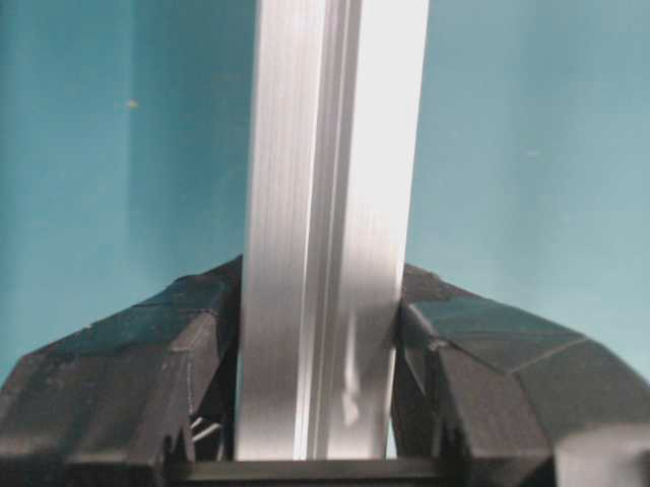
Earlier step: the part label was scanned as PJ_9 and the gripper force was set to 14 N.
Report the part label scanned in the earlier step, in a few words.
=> The label was PJ_9
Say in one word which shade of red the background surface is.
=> Teal
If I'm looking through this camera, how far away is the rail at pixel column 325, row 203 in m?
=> 0.118
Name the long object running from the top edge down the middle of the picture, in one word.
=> Rail
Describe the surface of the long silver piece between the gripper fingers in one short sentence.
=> It has a brushed finish with straight lines running along its length.
